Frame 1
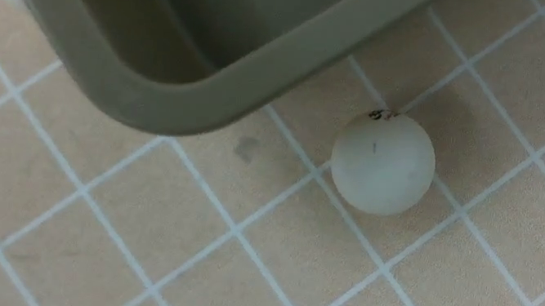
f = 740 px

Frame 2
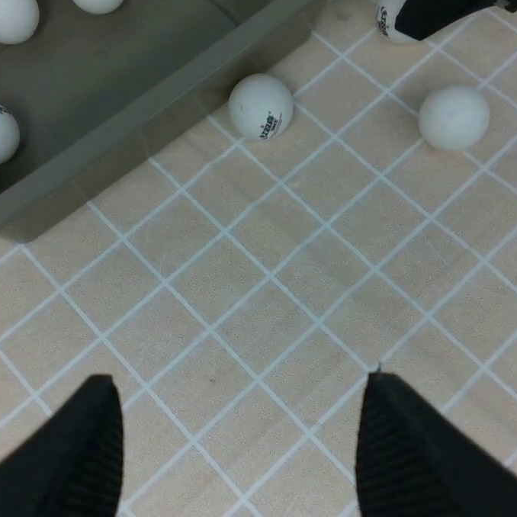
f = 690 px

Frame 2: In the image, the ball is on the right.
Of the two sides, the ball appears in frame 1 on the right.
